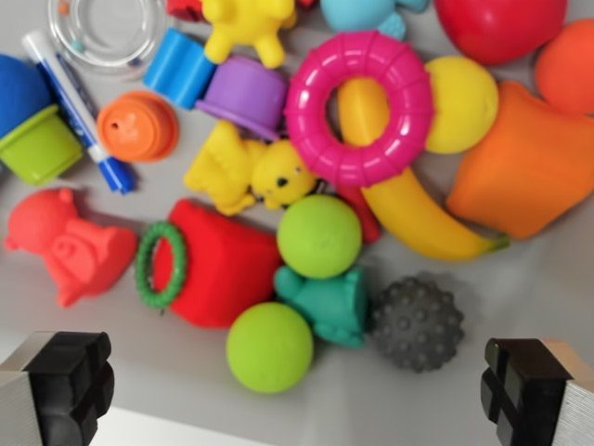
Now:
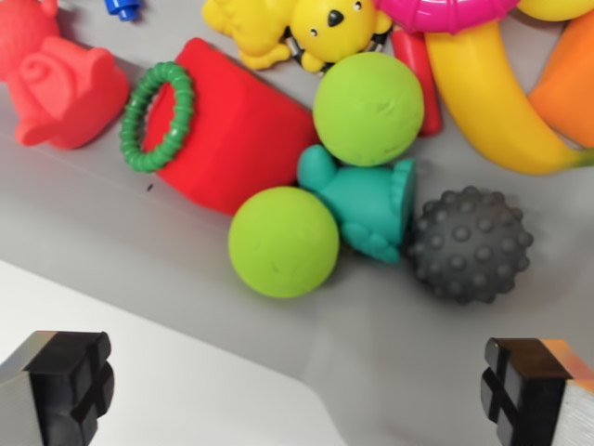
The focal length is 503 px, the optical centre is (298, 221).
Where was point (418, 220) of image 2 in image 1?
[373, 310]
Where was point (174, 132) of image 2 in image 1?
[175, 278]
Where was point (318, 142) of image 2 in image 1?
[286, 264]
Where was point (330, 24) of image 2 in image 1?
[279, 186]
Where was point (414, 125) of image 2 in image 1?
[354, 247]
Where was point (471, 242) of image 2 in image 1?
[412, 329]
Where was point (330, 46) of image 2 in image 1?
[283, 198]
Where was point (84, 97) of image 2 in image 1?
[104, 263]
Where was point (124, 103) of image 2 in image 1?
[134, 252]
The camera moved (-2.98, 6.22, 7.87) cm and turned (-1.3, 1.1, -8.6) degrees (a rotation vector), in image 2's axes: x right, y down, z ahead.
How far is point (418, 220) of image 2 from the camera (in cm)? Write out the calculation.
Same point in image 1: (373, 310)
Lens distortion: small
With the camera's turn undone = (373, 310) rotated by (1.3, -1.1, 8.6) degrees = (350, 308)
Disparity in y = 308 - 220 = 88 px
Pixels from centre = 308 - 221 = 87 px
Depth = (focal length * move down - pixels from centre * move ahead) / disparity = (503 * 6.22 - 87 * 7.87) / 88 = (3128.66 - 684.69) / 88 = 2443.97 / 88 = 27.8 cm
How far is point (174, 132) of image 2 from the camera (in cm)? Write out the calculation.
Same point in image 1: (175, 278)
Lens distortion: small
With the camera's turn undone = (175, 278) rotated by (1.3, -1.1, 8.6) degrees = (159, 247)
Disparity in y = 247 - 132 = 115 px
Pixels from centre = 247 - 221 = 26 px
Depth = (focal length * move down - pixels from centre * move ahead) / disparity = (503 * 6.22 - 26 * 7.87) / 115 = (3128.66 - 204.62) / 115 = 2924.04 / 115 = 25.4 cm
